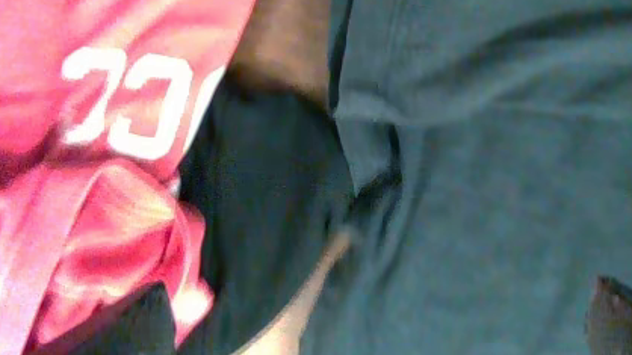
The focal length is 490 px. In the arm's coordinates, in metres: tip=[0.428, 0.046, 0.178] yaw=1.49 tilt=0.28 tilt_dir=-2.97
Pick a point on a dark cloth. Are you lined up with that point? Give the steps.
Dark cloth: at (266, 185)
Going straight down, the gripper lands at: (406, 134)
Offset right in the picture ≈ -0.074 m
Offset up in the picture ≈ -0.027 m
Picture right, in the arm's axes = (cos(yaw), sin(yaw)) = (cos(1.49), sin(1.49)) = (0.081, 0.997)
Picture up, in the arm's axes = (-sin(yaw), cos(yaw)) = (-0.997, 0.081)
Move = offset right × picture right + offset up × picture up = -0.074 × (0.081, 0.997) + (-0.027) × (-0.997, 0.081) = (0.021, -0.076) m
Target = tip + move = (0.428, 0.046) + (0.021, -0.076) = (0.449, -0.030) m
Length of the move = √(0.021² + (-0.076)²) = 0.079 m
Lined up (within 0.02 m)? 0.079 ≥ 0.02, so no
